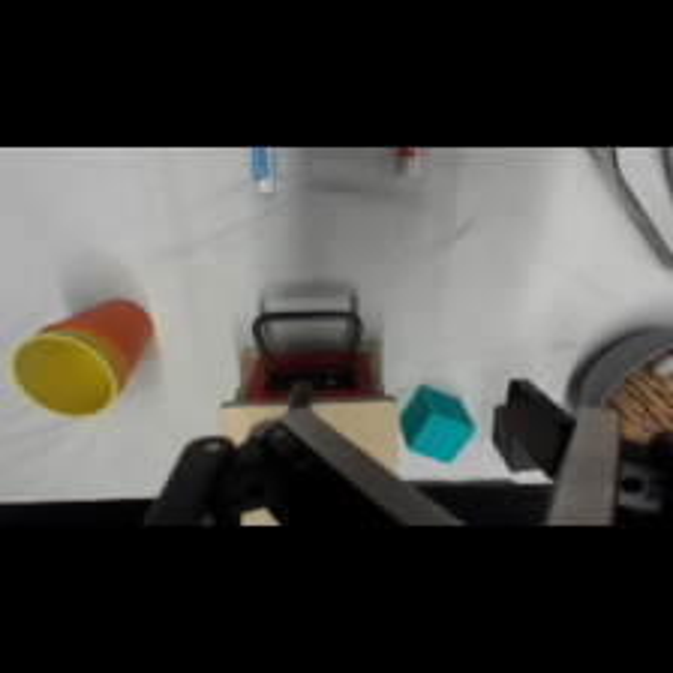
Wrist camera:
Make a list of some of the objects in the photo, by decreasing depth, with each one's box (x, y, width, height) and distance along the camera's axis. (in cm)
- teal cube: [400, 388, 75, 75]; 40.3 cm
- gray bowl: [580, 330, 93, 79]; 39.1 cm
- orange and yellow cup: [12, 300, 141, 118]; 33.8 cm
- blue and white marker: [252, 147, 24, 48]; 31.6 cm

